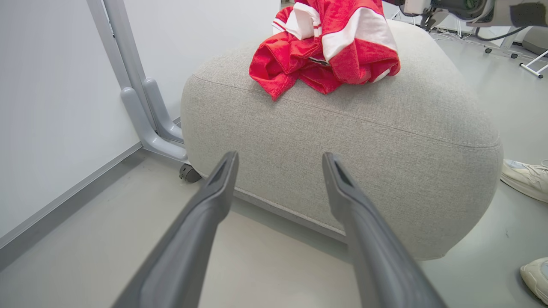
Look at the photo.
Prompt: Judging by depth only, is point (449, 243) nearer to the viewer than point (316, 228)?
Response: yes

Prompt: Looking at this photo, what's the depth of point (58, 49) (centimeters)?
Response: 36.3 cm

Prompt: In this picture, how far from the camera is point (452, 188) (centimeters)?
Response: 25.6 cm

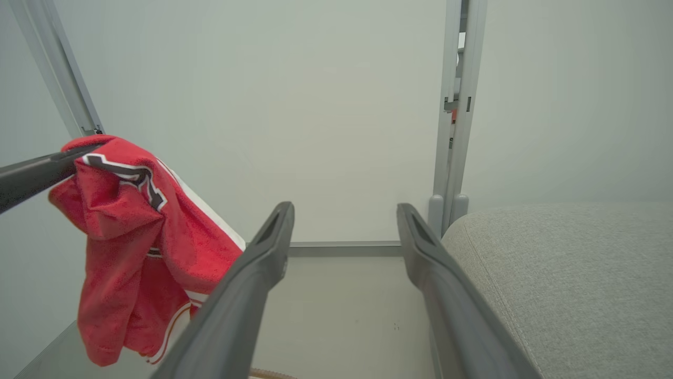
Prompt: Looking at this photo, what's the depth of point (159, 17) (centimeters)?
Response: 57.4 cm

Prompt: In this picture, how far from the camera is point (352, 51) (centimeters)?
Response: 57.8 cm

